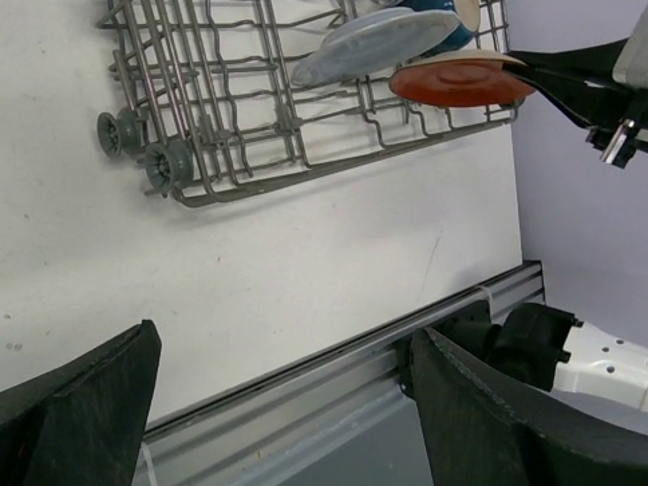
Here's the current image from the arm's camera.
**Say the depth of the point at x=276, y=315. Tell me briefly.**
475 mm, roughly.

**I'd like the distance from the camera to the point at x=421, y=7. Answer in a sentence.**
I'd estimate 566 mm.

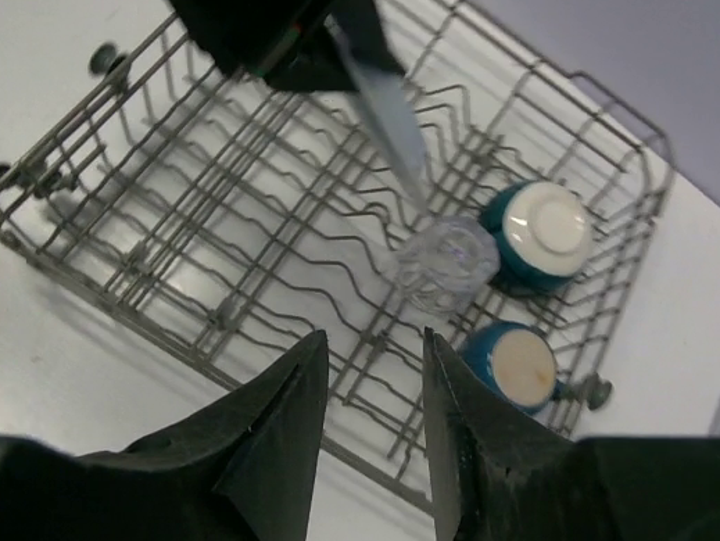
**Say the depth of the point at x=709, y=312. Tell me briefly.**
594 mm, roughly.

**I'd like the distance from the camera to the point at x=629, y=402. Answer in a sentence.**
I'd estimate 537 mm.

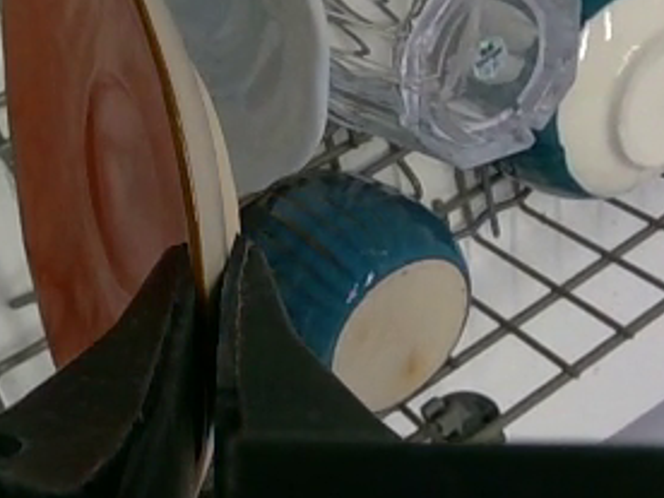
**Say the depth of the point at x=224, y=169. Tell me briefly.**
146 mm, roughly.

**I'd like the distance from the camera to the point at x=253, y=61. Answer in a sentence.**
I'd estimate 205 mm.

